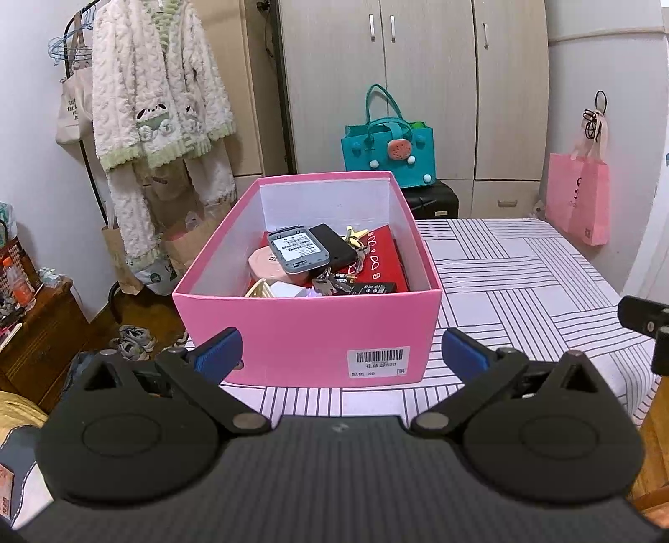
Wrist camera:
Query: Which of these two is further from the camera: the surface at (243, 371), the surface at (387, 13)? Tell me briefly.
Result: The surface at (387, 13).
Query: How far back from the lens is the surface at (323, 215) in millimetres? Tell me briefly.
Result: 486 mm or so.
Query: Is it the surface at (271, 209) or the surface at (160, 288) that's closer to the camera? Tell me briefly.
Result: The surface at (271, 209) is the nearer one.
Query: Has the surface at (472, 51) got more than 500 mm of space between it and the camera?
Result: yep
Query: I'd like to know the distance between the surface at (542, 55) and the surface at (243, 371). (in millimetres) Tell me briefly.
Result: I get 1434 mm.
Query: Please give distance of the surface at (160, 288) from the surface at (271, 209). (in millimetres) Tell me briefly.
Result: roughly 1001 mm
